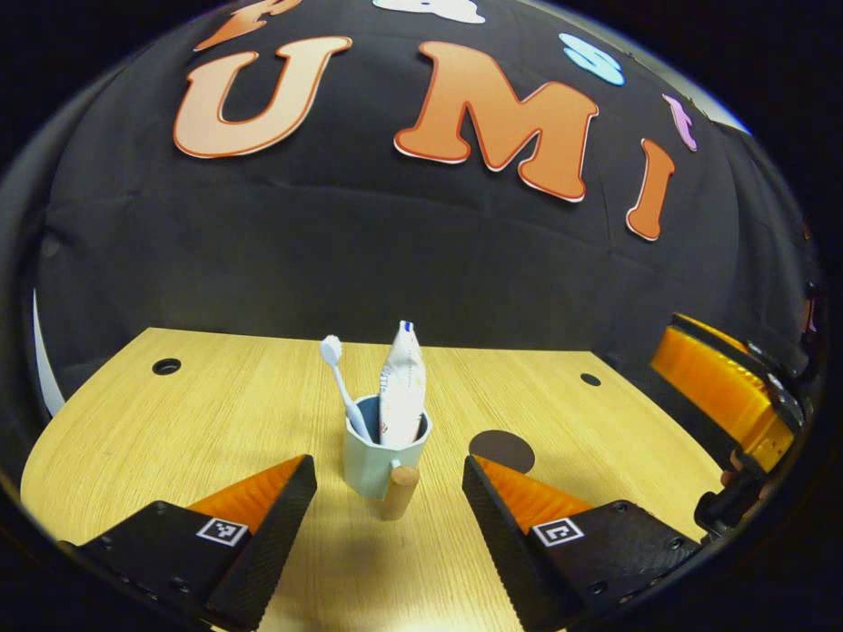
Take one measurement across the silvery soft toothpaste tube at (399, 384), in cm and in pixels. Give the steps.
Actual span ≈ 3.9 cm
Endpoints: (380, 384), (425, 384)
Apparent span = 425 - 380 = 45 px
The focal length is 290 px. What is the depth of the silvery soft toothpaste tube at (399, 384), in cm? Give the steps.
Distance = focal length * actual span / apparent span = 290 * 3.9 / 45 = 25.1 cm
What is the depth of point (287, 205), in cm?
42.0
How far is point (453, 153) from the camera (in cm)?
39.1
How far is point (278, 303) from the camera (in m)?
0.521
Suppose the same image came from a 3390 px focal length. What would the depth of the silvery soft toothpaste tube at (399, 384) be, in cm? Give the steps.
Distance = focal length * actual span / apparent span = 3390 * 3.9 / 45 = 293.8 cm
